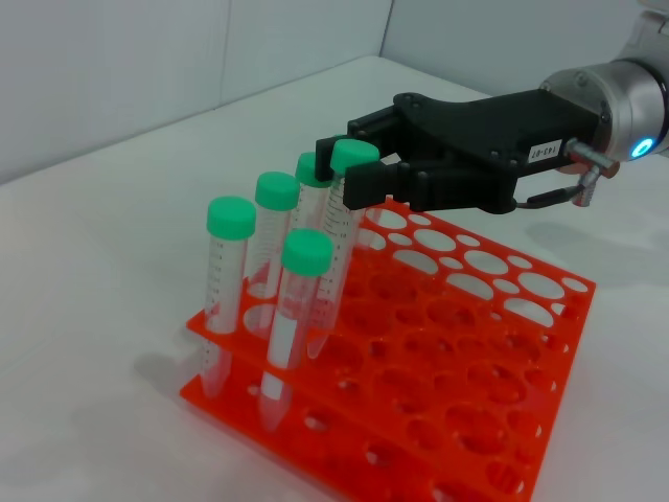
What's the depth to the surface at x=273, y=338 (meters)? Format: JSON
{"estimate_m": 0.28}
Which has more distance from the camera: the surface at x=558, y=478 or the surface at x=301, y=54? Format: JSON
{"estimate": "surface at x=301, y=54"}
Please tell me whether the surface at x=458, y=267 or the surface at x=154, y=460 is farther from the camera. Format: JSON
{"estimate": "surface at x=458, y=267"}
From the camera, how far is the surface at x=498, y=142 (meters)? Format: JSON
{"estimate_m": 0.30}
